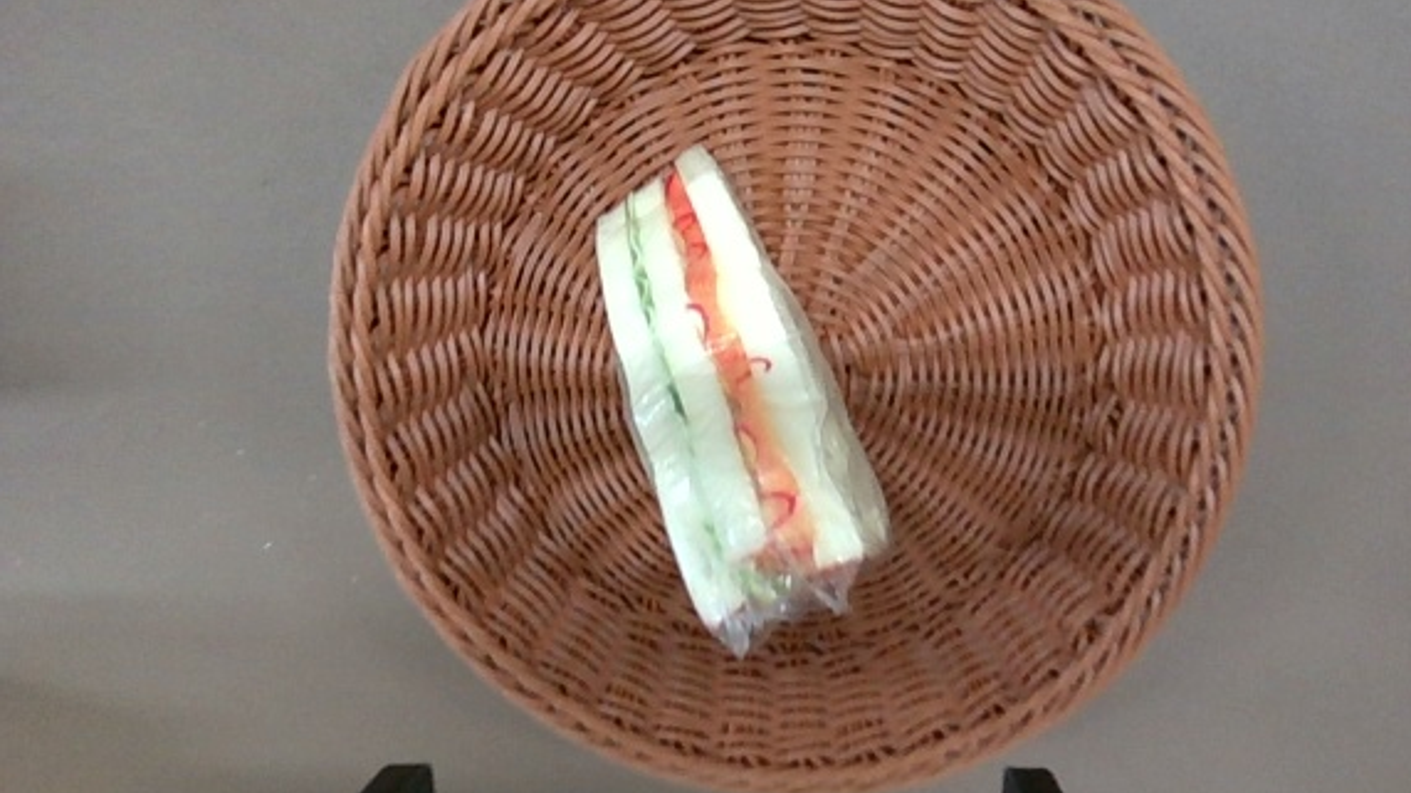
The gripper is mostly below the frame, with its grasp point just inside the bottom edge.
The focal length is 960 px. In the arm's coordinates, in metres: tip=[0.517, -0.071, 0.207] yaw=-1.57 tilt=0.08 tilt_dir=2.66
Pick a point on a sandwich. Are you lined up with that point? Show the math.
Sandwich: at (732, 426)
Where the gripper would land: (759, 606)
Gap right in the image ≈ -0.009 m
Gap up in the image ≈ 0.041 m
Image right, in the arm's axes = (cos(yaw), sin(yaw)) = (cos(-1.57), sin(-1.57)) = (0.001, -1.000)
Image up, in the arm's axes = (-sin(yaw), cos(yaw)) = (1.000, 0.001)
Move = gap right * image right + gap up * image up = -0.009 * (0.001, -1.000) + 0.041 * (1.000, 0.001) = (0.041, 0.009) m
Target = tip + move = (0.517, -0.071) + (0.041, 0.009) = (0.558, -0.062) m
Distance to move = sqrt(0.041^2 + 0.009^2) = 0.042 m
Lined up (within 0.02 m)? 0.042 >= 0.02, so no
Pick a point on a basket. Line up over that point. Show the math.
Basket: at (1066, 213)
Where the gripper would land: (759, 606)
Gap right in the image ≈ 0.098 m
Gap up in the image ≈ 0.098 m
Image right, in the arm's axes = (cos(yaw), sin(yaw)) = (cos(-1.57), sin(-1.57)) = (0.001, -1.000)
Image up, in the arm's axes = (-sin(yaw), cos(yaw)) = (1.000, 0.001)
Move = gap right * image right + gap up * image up = 0.098 * (0.001, -1.000) + 0.098 * (1.000, 0.001) = (0.098, -0.098) m
Target = tip + move = (0.517, -0.071) + (0.098, -0.098) = (0.615, -0.169) m
Distance to move = sqrt(0.098^2 + (-0.098)^2) = 0.139 m
Lined up before the move (within 0.02 m)? 0.139 >= 0.02, so no
